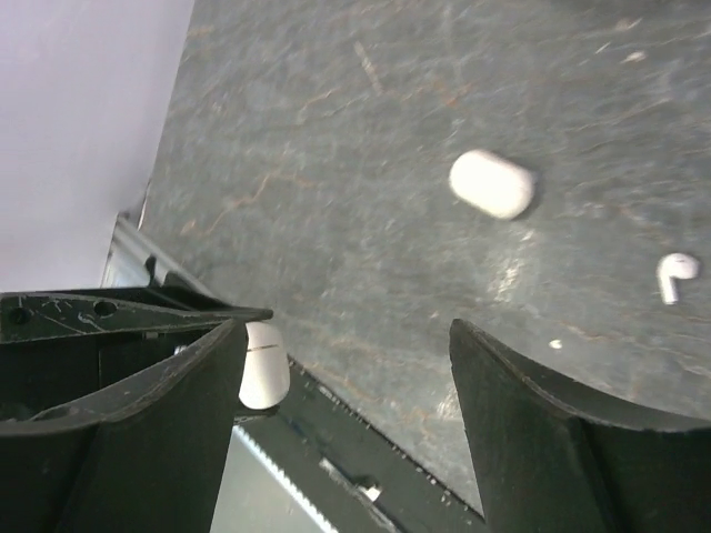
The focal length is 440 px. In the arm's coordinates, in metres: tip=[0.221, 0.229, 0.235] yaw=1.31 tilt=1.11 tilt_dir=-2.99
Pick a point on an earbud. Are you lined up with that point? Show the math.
Earbud: at (678, 265)
Where the gripper would land, going straight down: (535, 317)
Error right in the image ≈ 0.089 m
Error up in the image ≈ 0.032 m
Image right, in the arm's axes = (cos(yaw), sin(yaw)) = (cos(1.31), sin(1.31)) = (0.258, 0.966)
Image up, in the arm's axes = (-sin(yaw), cos(yaw)) = (-0.966, 0.258)
Move = error right × image right + error up × image up = 0.089 × (0.258, 0.966) + 0.032 × (-0.966, 0.258) = (-0.008, 0.094) m
Goal = tip + move = (0.221, 0.229) + (-0.008, 0.094) = (0.213, 0.323) m
Distance to move = √((-0.008)² + 0.094²) = 0.094 m
Lined up (within 0.02 m)? 0.094 ≥ 0.02, so no
